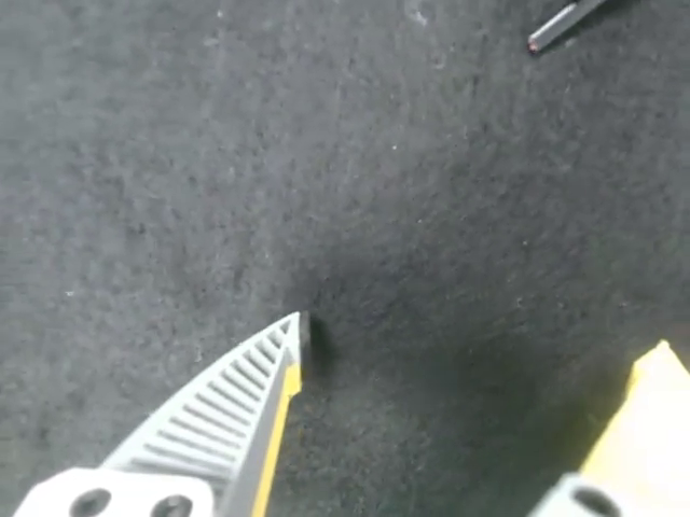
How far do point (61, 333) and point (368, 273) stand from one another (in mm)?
78

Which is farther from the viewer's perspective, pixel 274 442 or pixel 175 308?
pixel 175 308

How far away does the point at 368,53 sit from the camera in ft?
0.385

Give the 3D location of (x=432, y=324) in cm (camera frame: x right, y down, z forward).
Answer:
(2.7, 1.9, 13.2)

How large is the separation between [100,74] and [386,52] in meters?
0.066

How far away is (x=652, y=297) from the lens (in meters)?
0.138

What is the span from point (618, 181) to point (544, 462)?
8.3cm

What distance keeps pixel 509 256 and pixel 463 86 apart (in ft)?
0.150

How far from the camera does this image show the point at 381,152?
122mm

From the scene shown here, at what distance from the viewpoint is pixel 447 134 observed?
0.123 metres

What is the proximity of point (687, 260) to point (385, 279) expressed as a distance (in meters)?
0.085

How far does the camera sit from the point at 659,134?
0.129 m

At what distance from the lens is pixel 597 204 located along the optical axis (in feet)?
0.429

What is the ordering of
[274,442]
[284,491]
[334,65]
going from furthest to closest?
[284,491] → [334,65] → [274,442]

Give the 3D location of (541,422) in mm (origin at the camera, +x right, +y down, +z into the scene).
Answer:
(60, 49, 142)

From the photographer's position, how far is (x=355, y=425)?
0.136 meters

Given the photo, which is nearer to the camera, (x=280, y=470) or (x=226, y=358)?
(x=226, y=358)

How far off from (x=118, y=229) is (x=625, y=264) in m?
0.133

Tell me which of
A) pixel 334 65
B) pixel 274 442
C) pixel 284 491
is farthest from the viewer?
pixel 284 491

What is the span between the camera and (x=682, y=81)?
12.7 centimetres

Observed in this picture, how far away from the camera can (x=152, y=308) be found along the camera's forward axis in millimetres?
124

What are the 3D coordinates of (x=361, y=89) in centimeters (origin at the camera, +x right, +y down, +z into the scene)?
(0.7, -4.0, 11.9)

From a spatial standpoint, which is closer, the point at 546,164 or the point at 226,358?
the point at 226,358
